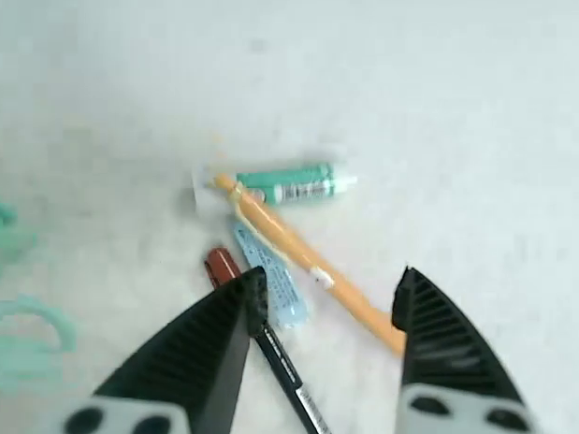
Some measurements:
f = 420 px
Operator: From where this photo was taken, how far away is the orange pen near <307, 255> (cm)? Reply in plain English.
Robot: Looking through the camera, the orange pen near <307, 255> is about 21.9 centimetres away.
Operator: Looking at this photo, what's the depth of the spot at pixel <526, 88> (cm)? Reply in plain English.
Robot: The distance from the camera to the spot at pixel <526, 88> comes out to 25.7 centimetres.
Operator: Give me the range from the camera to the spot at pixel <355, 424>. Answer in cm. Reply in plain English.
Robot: The spot at pixel <355, 424> appears at a camera distance of 22.0 centimetres.
